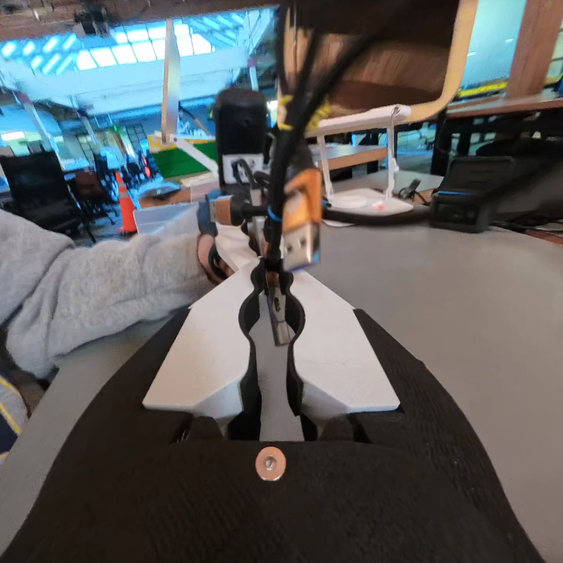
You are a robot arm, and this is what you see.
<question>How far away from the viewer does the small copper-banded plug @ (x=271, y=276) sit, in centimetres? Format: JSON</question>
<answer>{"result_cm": 14}</answer>
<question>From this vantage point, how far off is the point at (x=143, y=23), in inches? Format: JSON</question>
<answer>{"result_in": 172}</answer>
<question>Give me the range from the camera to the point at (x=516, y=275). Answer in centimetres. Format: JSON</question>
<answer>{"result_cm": 29}</answer>
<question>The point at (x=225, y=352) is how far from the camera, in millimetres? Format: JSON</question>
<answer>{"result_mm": 78}</answer>
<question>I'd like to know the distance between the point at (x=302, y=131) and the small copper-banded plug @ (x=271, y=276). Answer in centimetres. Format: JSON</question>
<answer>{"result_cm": 7}</answer>
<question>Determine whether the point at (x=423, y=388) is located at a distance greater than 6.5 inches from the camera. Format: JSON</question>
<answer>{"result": false}</answer>
